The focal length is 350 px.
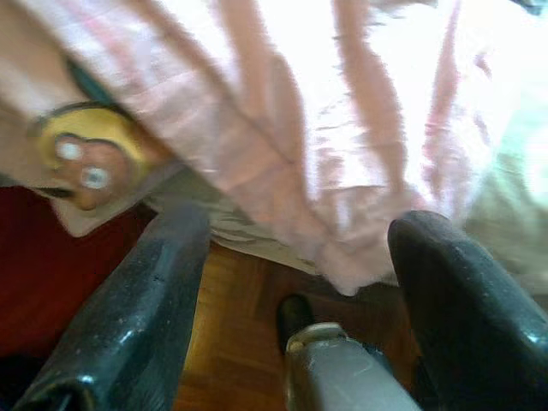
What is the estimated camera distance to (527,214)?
0.928 ft

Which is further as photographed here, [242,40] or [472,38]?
[472,38]

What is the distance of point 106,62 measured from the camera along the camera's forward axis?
0.200 metres

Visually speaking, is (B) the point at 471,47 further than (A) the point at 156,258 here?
Yes

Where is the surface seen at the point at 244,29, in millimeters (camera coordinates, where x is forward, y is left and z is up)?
(221, 18, 114)

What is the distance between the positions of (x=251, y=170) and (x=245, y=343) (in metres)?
0.510

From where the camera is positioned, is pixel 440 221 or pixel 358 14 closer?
pixel 440 221

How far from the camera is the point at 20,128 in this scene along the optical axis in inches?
9.13

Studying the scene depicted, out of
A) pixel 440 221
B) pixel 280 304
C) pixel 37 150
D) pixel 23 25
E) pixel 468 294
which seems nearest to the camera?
pixel 468 294

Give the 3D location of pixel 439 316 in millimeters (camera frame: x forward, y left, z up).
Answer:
(74, -36, -24)

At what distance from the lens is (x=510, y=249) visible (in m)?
0.301

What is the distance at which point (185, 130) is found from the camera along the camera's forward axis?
0.756 ft

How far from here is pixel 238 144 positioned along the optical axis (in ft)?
0.824

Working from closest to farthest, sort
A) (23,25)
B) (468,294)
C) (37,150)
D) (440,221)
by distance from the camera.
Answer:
(468,294), (440,221), (23,25), (37,150)

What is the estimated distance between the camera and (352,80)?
0.259 metres

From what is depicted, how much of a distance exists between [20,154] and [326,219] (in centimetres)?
23.5

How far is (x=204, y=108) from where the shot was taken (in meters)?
0.228

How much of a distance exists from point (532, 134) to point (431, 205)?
0.343 feet

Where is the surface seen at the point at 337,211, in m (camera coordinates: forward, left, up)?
(0.282, -0.053, -0.005)

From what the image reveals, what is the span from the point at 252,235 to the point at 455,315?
34.1cm

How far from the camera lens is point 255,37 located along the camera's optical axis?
22.3 cm

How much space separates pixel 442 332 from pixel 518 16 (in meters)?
0.316

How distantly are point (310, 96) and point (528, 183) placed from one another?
7.69 inches
